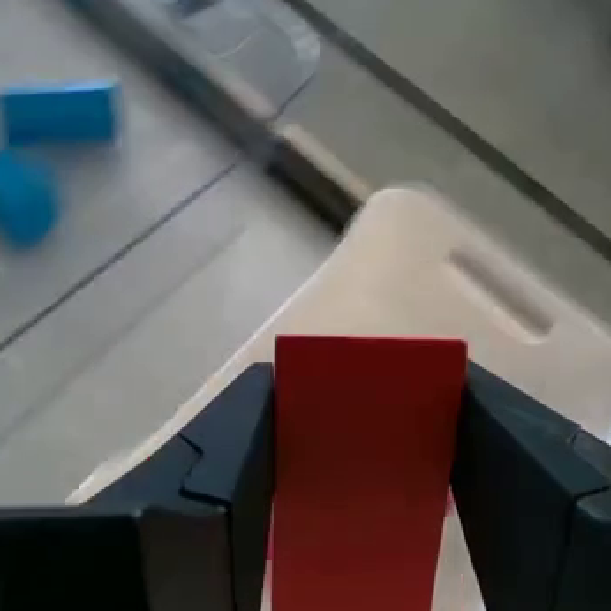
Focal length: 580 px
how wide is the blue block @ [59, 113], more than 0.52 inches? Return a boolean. True
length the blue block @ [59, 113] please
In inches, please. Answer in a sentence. Along its longest axis, the blue block @ [59, 113] measures 2.2 inches.
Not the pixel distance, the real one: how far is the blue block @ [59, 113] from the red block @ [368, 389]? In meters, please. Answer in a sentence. Going straight from the blue block @ [59, 113] to the red block @ [368, 389] covers 0.262 meters.
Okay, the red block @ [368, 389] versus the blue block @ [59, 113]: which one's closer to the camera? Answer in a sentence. The nearer to the camera, of the red block @ [368, 389] and the blue block @ [59, 113], is the red block.
